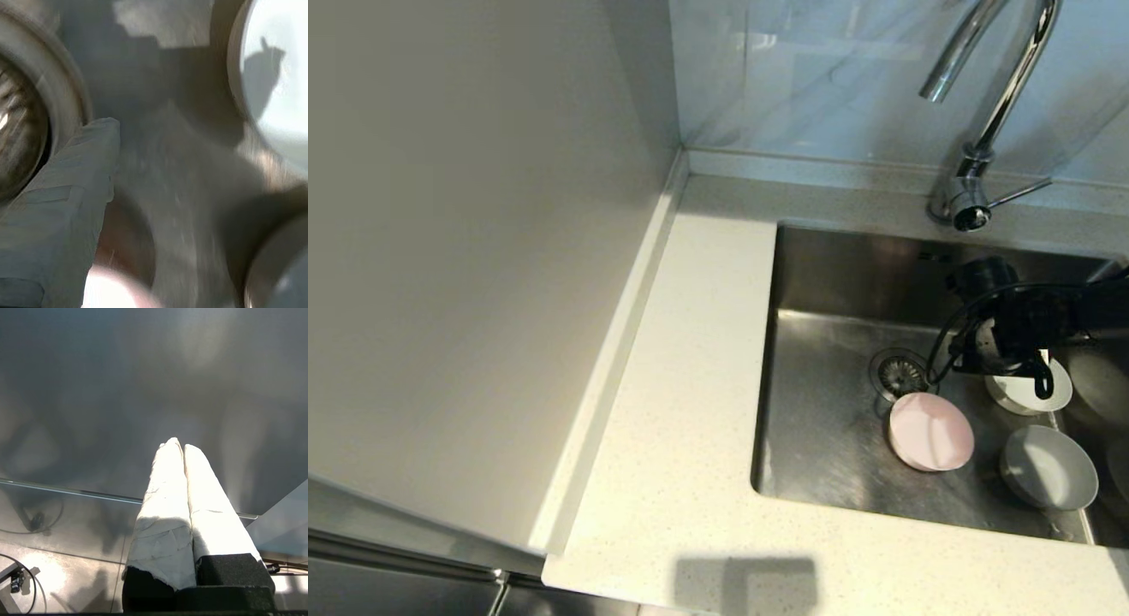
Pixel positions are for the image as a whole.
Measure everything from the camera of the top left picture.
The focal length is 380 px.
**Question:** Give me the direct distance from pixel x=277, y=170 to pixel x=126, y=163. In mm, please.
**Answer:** 94 millimetres

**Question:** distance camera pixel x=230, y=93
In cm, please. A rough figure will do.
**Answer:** 22 centimetres

